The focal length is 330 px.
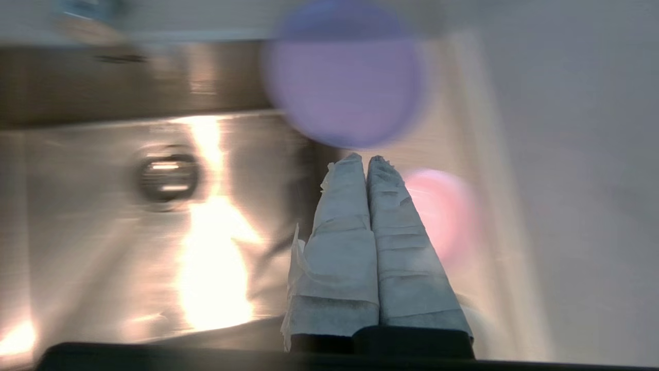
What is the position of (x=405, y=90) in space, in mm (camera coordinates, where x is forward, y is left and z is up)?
(451, -101, 131)

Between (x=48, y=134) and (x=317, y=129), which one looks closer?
(x=317, y=129)

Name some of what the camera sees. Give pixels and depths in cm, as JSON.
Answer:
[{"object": "plate", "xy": [346, 77], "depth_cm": 44.6}, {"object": "bowl", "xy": [443, 216], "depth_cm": 43.4}]

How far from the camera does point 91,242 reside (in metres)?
0.561

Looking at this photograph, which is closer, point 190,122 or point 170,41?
point 170,41

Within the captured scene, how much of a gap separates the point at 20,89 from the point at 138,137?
0.564ft

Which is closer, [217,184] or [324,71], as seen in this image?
[324,71]

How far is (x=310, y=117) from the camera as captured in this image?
41.9 centimetres

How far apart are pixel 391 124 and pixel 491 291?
25.0 cm

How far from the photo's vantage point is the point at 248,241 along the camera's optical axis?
0.608 meters

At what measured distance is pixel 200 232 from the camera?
1.966 ft

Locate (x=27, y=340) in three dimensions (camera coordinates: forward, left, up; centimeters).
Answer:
(50.5, 46.8, -23.7)

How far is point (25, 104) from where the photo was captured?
51.7cm

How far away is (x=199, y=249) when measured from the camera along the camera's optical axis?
0.590 m

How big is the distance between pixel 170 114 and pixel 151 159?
0.305 ft

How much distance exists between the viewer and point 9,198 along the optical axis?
0.550m

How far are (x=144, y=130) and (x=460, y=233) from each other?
0.579 m

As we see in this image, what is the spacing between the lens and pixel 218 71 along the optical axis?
1.750 feet
